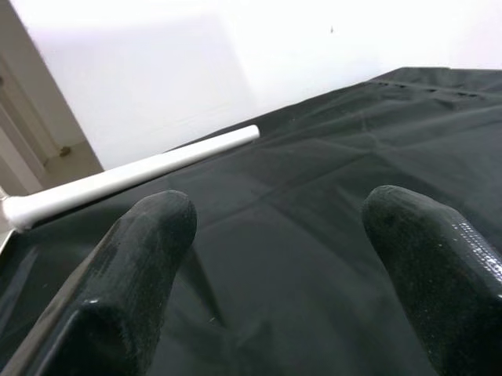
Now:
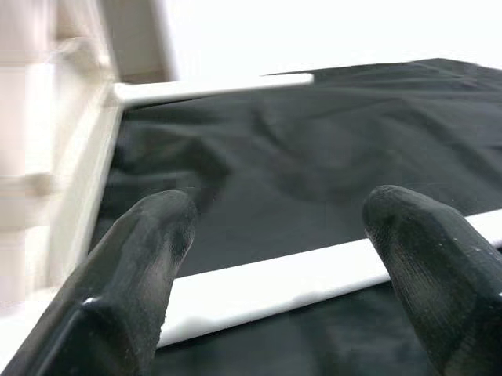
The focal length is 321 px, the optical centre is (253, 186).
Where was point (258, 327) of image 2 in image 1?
out of view
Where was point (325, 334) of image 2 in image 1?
out of view
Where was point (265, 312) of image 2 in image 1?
out of view
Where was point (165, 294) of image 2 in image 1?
on the gripper
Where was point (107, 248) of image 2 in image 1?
on the gripper
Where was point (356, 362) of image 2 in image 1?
out of view
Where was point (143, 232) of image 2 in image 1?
on the gripper
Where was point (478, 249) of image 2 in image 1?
on the gripper
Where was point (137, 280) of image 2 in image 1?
on the gripper
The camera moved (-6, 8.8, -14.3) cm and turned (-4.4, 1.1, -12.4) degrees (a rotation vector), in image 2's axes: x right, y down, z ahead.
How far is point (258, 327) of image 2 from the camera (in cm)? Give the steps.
Match in image 1: out of view, so can't triangulate
Estimated depth ≈ 19.7 cm
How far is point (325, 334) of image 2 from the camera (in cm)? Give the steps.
Match in image 1: out of view, so can't triangulate
Estimated depth ≈ 19.2 cm
